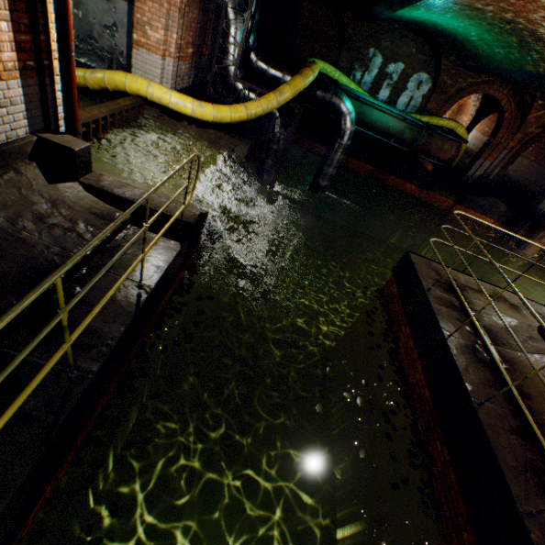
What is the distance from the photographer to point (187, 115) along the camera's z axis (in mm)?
7239

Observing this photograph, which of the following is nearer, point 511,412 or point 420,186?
point 511,412

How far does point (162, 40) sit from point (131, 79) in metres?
1.08

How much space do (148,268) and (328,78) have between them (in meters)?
12.7

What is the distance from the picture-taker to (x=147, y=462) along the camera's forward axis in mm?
6124

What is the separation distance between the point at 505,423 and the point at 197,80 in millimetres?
11164

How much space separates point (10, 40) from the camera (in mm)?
3286

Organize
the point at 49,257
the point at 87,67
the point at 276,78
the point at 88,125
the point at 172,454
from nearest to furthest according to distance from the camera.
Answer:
the point at 49,257, the point at 88,125, the point at 172,454, the point at 87,67, the point at 276,78

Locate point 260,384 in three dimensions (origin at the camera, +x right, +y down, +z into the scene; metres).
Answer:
(-0.38, 3.41, 8.84)

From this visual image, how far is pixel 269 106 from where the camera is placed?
8011mm

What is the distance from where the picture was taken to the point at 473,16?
7.79 m

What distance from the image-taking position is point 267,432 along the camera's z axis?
7.80 metres

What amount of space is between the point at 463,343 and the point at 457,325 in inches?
18.4

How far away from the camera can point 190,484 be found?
6392 millimetres

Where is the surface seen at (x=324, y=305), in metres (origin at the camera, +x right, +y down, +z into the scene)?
(2.32, 1.50, 13.10)

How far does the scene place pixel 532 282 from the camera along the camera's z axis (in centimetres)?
1837

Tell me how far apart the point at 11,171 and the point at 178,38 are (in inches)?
211

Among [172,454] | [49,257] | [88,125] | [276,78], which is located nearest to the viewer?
[49,257]

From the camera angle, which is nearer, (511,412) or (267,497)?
(511,412)

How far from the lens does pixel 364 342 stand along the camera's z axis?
7.78 meters

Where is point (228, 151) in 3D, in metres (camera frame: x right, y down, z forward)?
(-1.18, -3.20, 7.85)

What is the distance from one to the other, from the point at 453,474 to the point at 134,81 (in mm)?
9564
